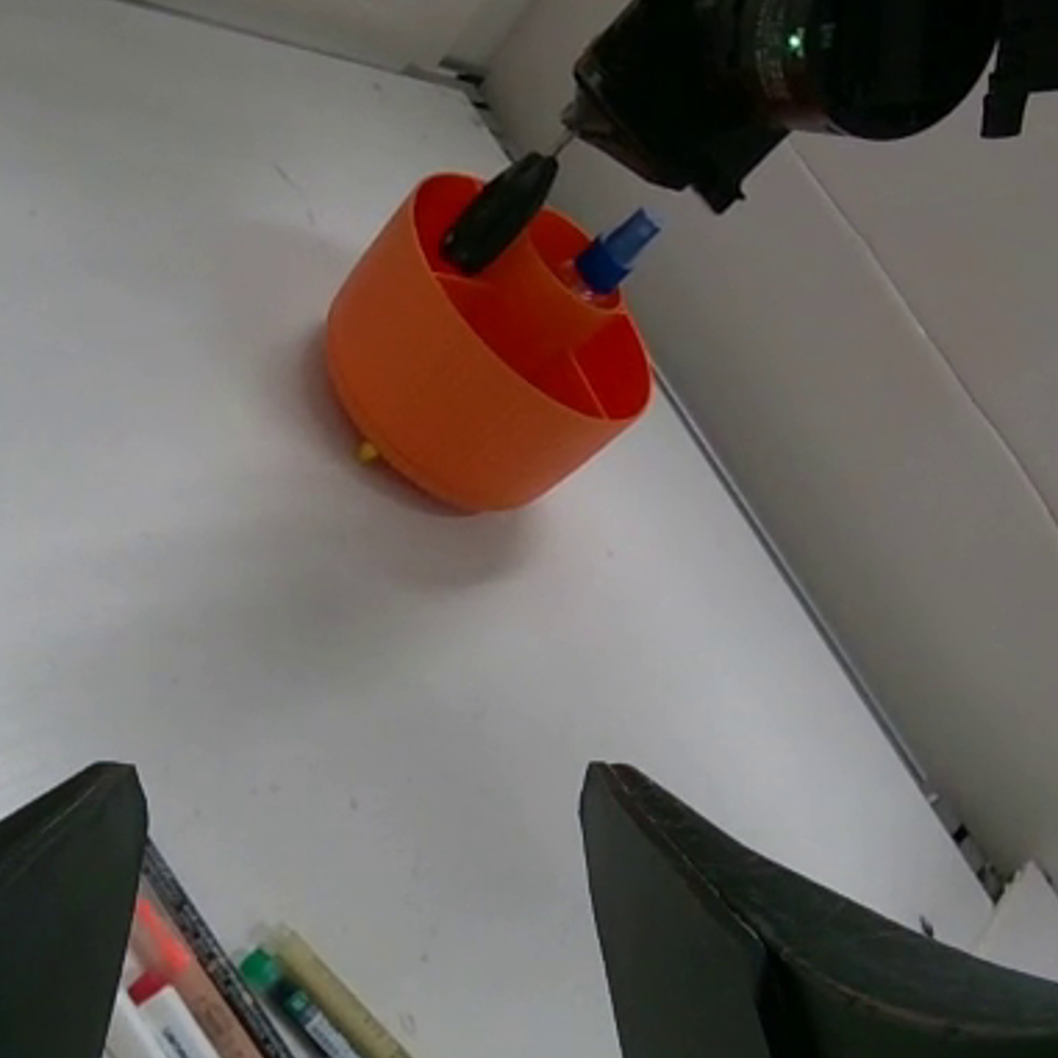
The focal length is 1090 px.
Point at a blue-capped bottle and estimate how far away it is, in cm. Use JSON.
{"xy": [612, 254], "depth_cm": 47.7}
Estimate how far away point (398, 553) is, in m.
0.508
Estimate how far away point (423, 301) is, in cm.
46.1
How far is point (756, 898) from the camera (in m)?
0.093
